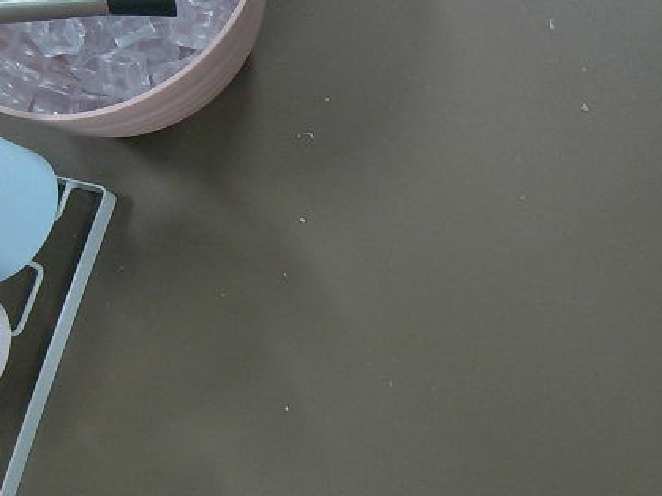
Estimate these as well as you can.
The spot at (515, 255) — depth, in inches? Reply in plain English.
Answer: That's 16.4 in.
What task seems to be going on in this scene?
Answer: Someone seems to be setting up to serve ice or cold drinks.
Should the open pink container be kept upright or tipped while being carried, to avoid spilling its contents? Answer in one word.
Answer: Upright
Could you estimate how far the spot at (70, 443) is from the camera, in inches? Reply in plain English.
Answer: Close to 17.1 in.
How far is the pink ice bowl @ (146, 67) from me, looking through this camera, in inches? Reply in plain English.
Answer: Approximately 17.1 in.
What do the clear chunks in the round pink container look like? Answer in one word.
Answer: Ice
